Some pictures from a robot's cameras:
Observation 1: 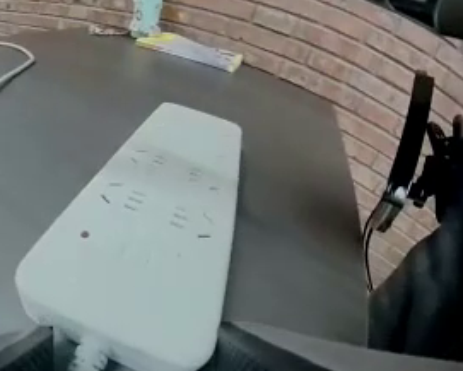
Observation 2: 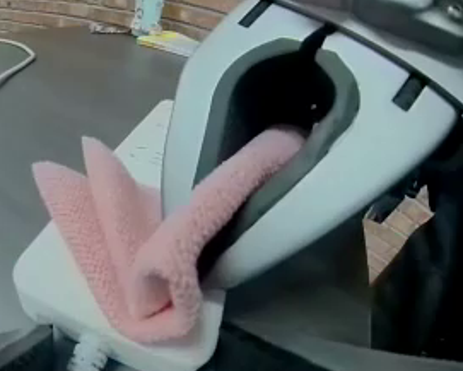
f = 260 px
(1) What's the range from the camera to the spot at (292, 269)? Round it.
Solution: Approximately 7 inches.
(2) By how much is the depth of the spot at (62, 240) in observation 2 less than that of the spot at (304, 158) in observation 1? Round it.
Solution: 10 inches.
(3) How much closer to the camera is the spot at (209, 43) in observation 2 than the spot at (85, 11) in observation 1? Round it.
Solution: 27 inches.
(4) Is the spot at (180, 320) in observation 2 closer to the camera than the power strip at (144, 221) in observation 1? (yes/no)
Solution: Yes.
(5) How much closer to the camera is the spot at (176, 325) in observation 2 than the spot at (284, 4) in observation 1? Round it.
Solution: 24 inches.
